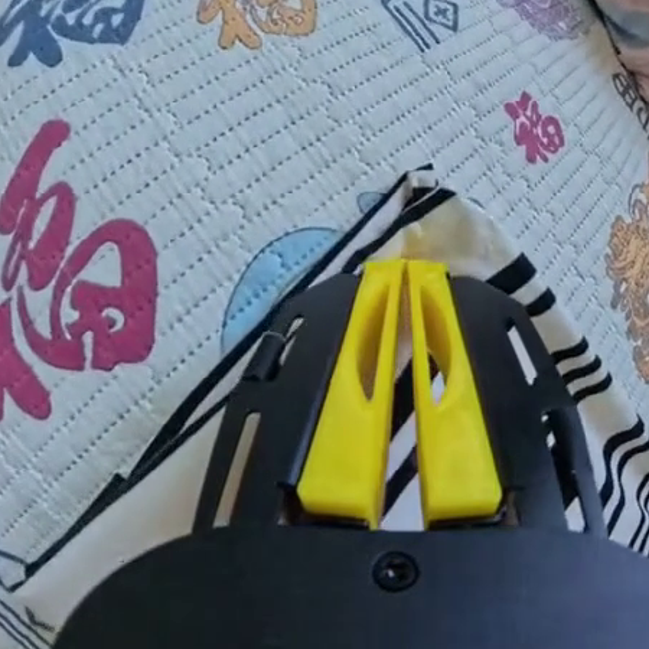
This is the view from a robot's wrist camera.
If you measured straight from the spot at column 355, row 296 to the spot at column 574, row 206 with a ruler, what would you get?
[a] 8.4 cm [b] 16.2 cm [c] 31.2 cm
[b]
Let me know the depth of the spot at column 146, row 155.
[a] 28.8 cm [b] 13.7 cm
[b]
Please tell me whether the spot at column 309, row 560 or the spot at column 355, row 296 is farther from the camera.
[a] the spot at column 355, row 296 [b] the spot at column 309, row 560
[a]
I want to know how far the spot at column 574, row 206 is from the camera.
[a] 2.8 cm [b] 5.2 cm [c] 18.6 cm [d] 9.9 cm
[c]
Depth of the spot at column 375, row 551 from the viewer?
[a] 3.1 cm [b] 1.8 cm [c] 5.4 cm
[c]
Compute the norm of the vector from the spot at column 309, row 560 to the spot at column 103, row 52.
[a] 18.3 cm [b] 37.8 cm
[a]
